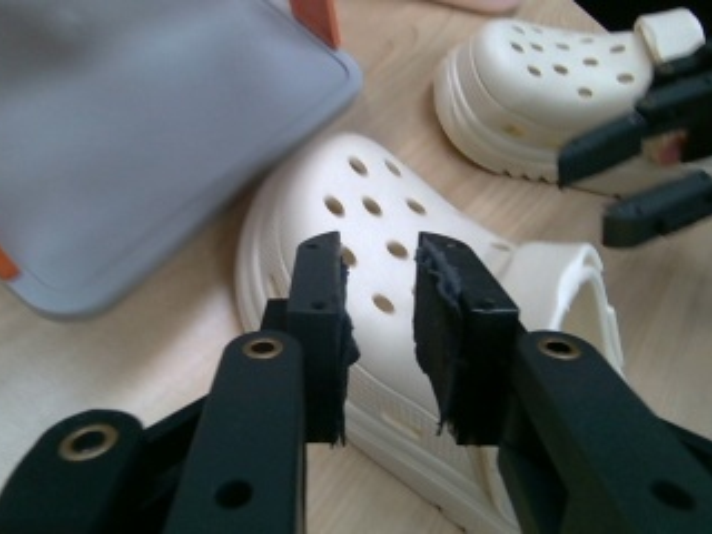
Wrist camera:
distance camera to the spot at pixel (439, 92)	12.7 inches
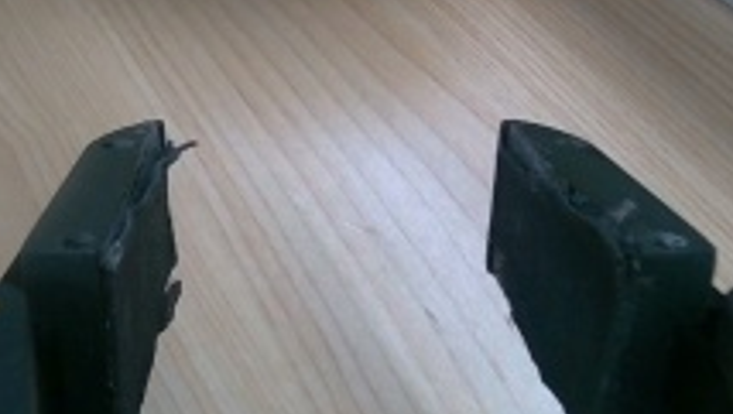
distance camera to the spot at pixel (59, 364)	2.8 inches
